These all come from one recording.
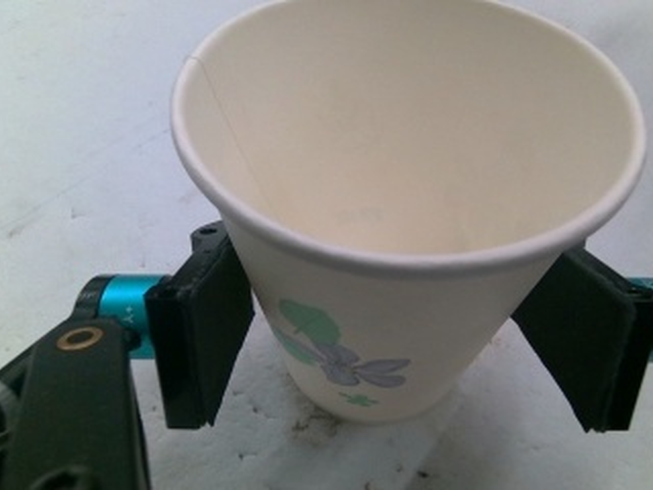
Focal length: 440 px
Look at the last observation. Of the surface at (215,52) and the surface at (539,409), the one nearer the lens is the surface at (215,52).
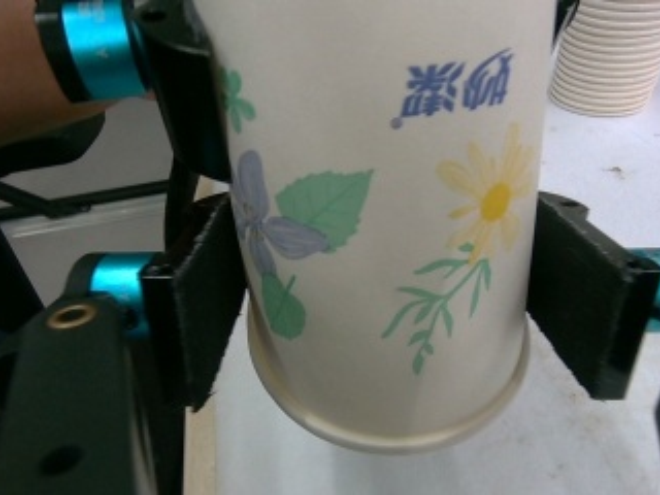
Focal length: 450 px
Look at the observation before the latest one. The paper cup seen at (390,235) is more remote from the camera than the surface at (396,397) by 0.027 m.
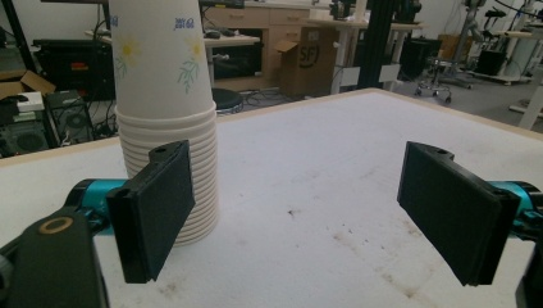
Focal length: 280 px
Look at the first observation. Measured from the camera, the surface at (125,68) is 0.226 m away.
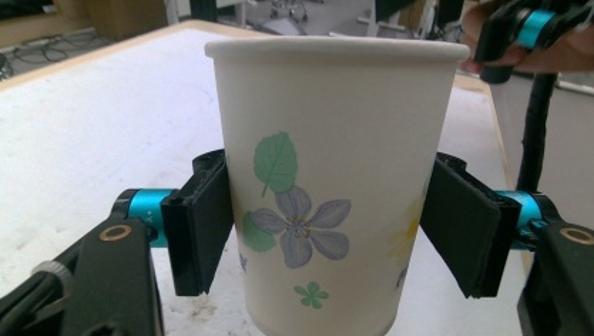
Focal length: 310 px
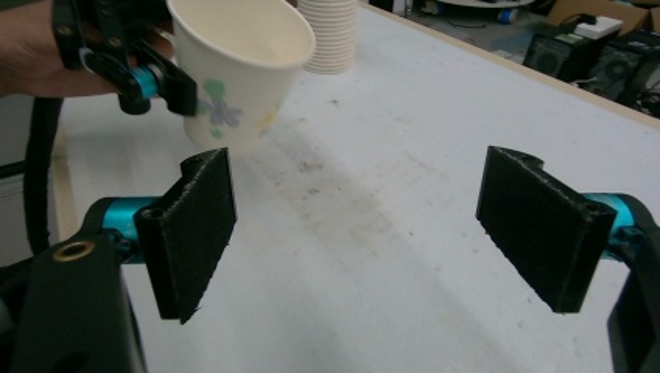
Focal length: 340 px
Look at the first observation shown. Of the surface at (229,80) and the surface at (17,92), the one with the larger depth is the surface at (17,92).
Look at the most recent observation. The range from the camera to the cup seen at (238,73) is 0.158 m.
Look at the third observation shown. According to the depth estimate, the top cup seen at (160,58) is 0.169 m from the camera.
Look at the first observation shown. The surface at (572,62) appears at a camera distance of 0.069 m.
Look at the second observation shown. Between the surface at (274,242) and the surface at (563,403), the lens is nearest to the surface at (274,242).
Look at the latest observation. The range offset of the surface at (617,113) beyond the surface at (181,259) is 0.297 m.
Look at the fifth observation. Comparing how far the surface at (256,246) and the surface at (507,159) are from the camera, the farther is the surface at (256,246).
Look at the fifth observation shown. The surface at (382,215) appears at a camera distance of 0.255 m.
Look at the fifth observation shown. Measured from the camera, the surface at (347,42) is 0.417 m away.
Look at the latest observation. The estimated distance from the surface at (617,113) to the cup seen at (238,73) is 0.412 m.
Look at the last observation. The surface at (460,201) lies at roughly 0.267 m from the camera.
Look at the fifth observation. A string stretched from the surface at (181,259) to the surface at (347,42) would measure 0.401 m.
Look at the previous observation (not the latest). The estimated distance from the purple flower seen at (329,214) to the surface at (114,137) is 0.277 m.
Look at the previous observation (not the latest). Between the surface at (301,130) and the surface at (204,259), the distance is 0.036 m.
